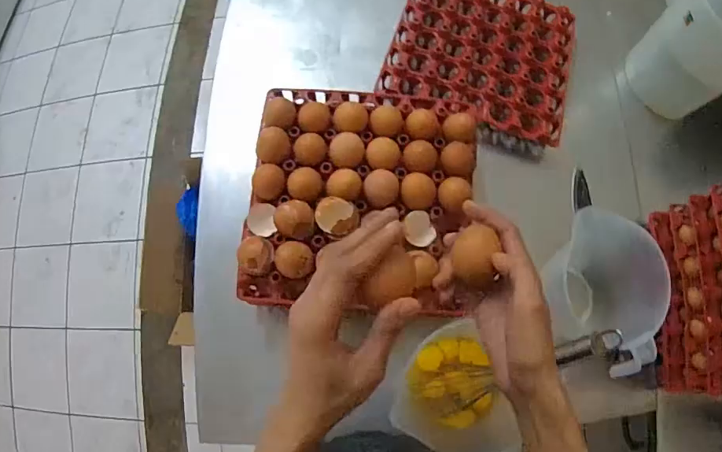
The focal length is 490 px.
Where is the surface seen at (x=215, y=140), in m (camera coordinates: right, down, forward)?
(-0.218, -0.128, 0.693)

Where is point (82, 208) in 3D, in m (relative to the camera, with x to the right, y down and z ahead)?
(-0.971, -0.081, 1.481)

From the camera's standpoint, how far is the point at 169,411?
4.285 ft

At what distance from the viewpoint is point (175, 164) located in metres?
1.456

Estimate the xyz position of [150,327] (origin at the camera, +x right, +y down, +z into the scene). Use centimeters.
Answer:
(-65.4, 29.3, 136.7)

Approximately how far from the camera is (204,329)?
63.5 centimetres

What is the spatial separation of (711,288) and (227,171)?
2.277 ft

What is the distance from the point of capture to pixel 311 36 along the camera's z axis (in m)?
0.750

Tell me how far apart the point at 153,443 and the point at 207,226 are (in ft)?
3.421

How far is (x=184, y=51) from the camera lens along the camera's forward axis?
1.548 metres

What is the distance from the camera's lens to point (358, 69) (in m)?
0.725

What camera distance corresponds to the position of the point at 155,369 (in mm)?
1352

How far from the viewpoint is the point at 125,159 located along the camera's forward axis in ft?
5.011

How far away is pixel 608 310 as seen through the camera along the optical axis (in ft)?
2.038
